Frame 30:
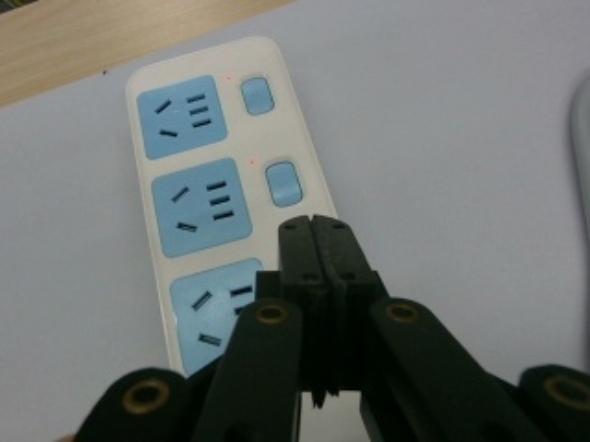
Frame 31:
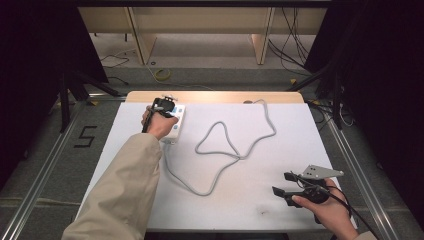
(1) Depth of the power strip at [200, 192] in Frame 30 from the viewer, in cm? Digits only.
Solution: 15
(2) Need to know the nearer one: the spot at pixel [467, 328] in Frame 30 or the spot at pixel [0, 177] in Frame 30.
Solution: spot at pixel [467, 328] in Frame 30
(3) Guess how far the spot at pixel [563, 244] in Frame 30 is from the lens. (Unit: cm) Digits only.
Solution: 17
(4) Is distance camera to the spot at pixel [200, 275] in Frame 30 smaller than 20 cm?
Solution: Yes.
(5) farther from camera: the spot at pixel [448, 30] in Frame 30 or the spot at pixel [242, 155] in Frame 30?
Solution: spot at pixel [448, 30] in Frame 30
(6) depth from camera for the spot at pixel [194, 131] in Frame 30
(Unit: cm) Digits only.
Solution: 16
